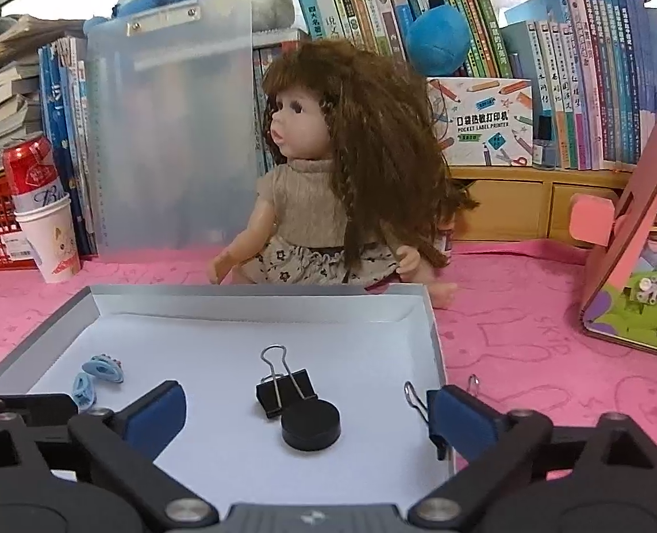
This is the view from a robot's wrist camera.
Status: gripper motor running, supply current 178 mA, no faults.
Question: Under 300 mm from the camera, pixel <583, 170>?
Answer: no

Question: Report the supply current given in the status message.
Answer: The supply current is 178 mA.

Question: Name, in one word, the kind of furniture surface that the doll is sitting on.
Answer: Table

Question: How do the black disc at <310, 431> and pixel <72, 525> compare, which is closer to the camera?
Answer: Weighing the black disc at <310, 431> against pixel <72, 525> for camera distance, the nearer is pixel <72, 525>.

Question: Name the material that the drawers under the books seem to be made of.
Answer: Light-coloured wood

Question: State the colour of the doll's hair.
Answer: The doll's hair is brown.

